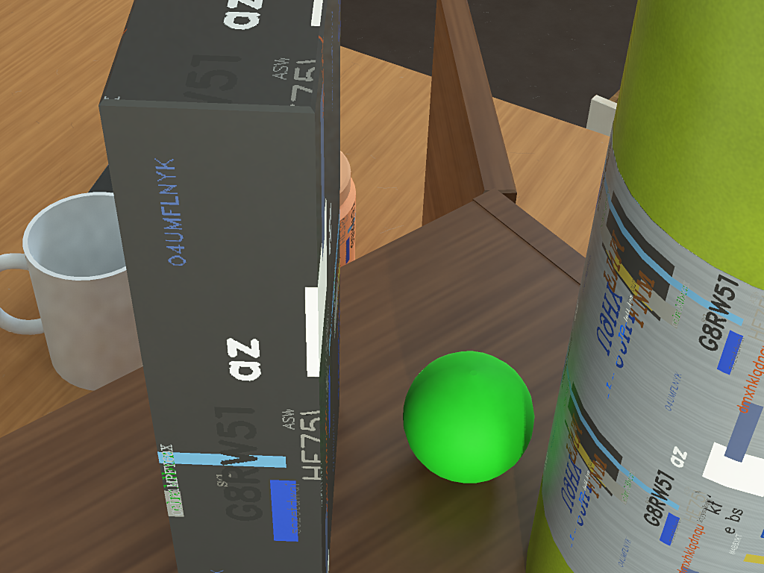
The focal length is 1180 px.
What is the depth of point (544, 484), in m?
0.310
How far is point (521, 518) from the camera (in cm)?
35.6
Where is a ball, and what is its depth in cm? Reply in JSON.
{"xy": [468, 417], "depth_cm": 33.8}
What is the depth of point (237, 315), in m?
0.232
